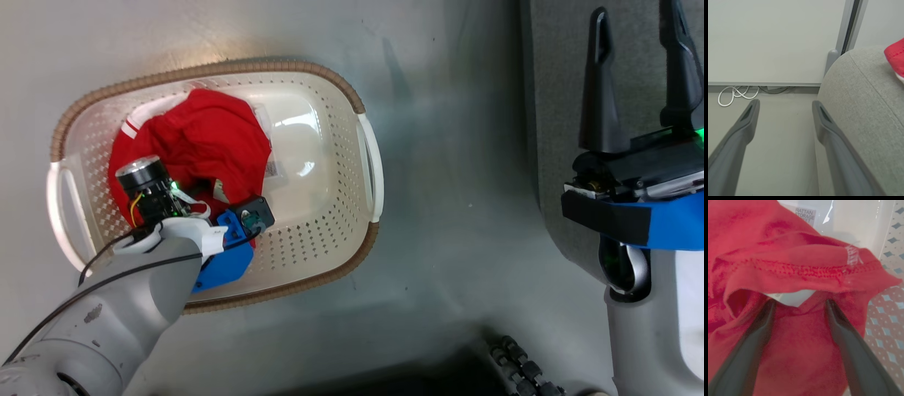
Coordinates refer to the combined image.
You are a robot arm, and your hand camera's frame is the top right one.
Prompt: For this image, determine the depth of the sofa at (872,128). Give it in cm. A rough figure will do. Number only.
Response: 15

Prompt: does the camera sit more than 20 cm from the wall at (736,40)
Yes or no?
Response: yes

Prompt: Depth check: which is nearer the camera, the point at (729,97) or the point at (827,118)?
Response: point at (827,118)

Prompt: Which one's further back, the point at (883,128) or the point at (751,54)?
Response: point at (751,54)

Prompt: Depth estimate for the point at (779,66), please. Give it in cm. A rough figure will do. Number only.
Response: 58

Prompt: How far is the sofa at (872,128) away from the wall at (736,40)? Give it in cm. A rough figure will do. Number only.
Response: 54

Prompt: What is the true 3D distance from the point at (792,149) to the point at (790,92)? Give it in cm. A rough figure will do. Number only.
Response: 33

